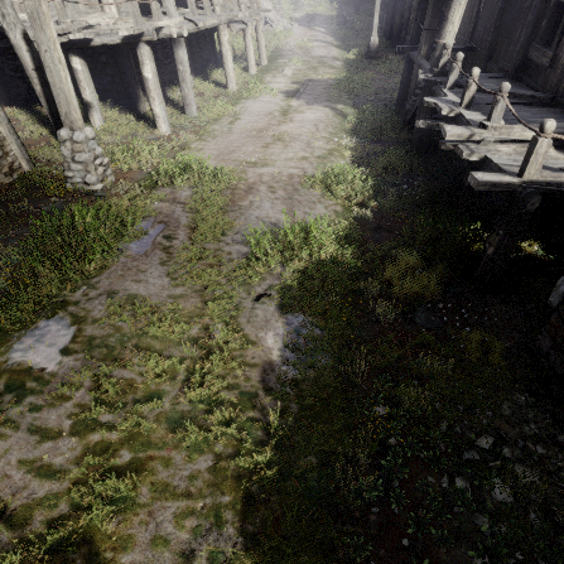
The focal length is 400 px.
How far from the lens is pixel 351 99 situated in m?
17.4

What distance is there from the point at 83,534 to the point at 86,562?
0.24 m

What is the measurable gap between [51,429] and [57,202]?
243 inches

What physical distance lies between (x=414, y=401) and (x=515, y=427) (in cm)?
120

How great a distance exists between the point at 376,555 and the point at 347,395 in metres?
1.73

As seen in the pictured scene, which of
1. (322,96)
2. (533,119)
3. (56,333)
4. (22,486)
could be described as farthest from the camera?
(322,96)

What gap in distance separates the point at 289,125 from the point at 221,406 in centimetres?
1142

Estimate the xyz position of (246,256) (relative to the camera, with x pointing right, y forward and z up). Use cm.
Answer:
(-56, 703, 42)

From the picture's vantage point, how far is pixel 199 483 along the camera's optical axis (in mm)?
3861

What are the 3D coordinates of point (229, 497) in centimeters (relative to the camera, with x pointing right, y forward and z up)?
(-46, 373, -198)

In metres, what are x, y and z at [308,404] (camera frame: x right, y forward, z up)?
(0.32, 4.57, -1.40)

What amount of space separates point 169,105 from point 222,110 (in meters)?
2.47

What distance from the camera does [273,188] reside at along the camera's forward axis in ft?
30.9

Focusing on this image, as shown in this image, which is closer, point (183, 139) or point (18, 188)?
point (18, 188)

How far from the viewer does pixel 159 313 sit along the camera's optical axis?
232 inches

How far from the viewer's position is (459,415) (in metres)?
4.48

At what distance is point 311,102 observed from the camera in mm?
16407

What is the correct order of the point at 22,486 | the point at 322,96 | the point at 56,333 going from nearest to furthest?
the point at 22,486, the point at 56,333, the point at 322,96

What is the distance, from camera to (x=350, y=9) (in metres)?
43.7

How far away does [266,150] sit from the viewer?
38.1ft

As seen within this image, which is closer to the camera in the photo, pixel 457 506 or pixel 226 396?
pixel 457 506

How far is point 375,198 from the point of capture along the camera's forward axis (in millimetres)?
9373
